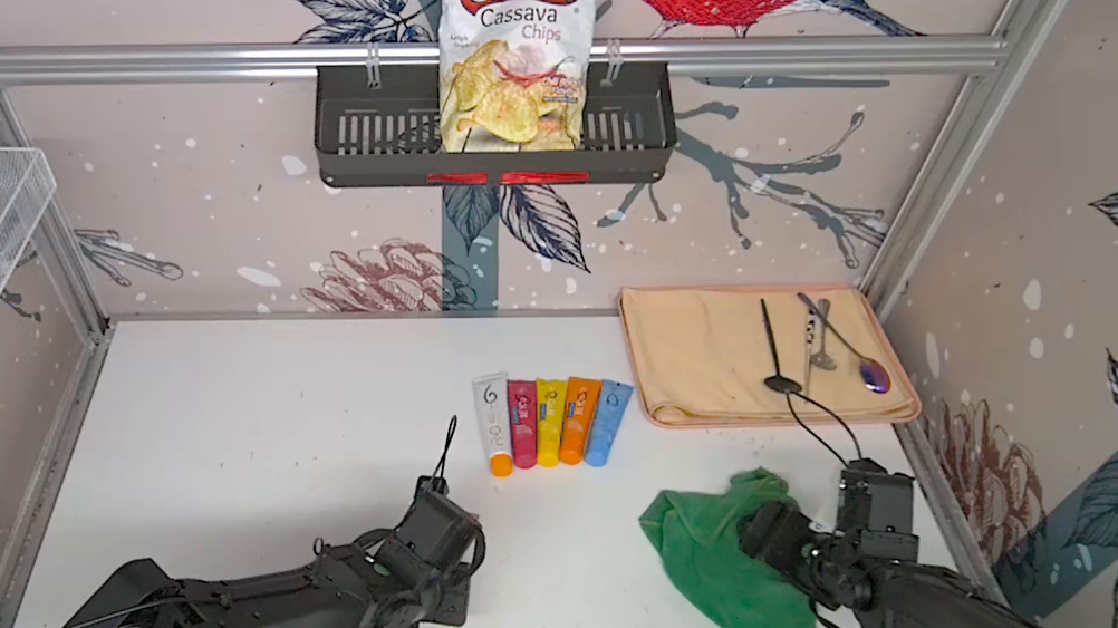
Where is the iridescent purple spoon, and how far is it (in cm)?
(875, 378), 114.7 cm
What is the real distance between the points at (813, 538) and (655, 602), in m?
0.198
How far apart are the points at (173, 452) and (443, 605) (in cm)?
45.6
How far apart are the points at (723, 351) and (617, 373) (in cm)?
15.7
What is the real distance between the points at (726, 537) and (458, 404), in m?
0.389
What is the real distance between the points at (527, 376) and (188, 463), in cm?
47.8
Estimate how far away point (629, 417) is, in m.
1.103
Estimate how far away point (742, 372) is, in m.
1.145
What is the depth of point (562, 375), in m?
1.158
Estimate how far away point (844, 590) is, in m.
0.701
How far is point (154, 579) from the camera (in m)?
0.508
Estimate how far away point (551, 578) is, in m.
0.965
